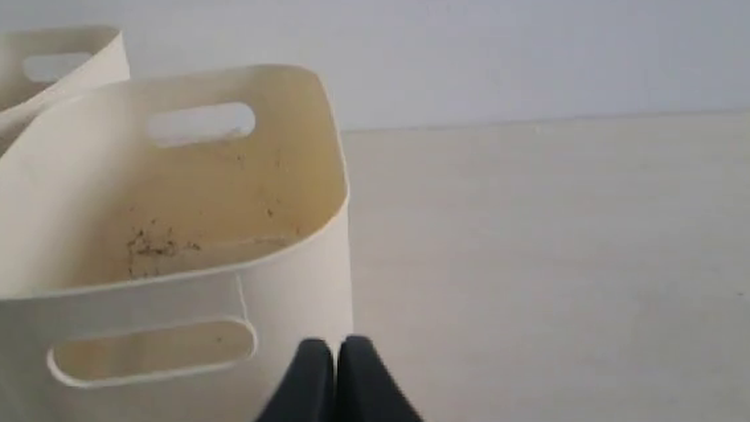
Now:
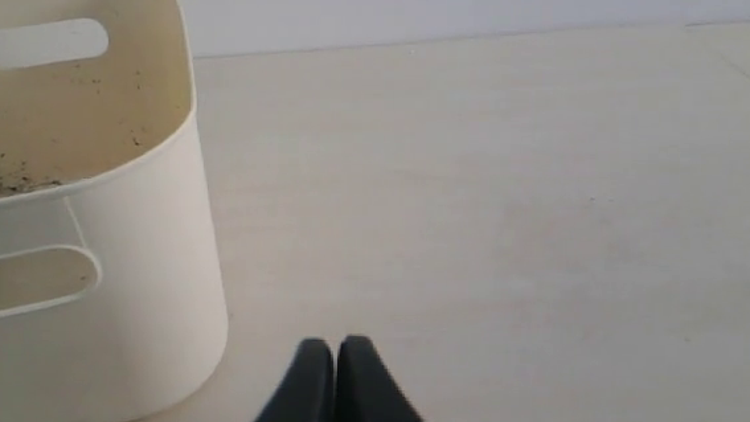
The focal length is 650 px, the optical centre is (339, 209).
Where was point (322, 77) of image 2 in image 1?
[442, 154]
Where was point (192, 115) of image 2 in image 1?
[345, 204]
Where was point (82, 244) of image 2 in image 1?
[245, 317]
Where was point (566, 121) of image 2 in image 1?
[702, 207]
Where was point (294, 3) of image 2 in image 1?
[418, 83]
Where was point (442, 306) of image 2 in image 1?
[573, 397]
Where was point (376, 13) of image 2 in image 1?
[498, 93]
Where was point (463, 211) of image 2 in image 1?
[593, 297]
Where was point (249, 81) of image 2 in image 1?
[372, 156]
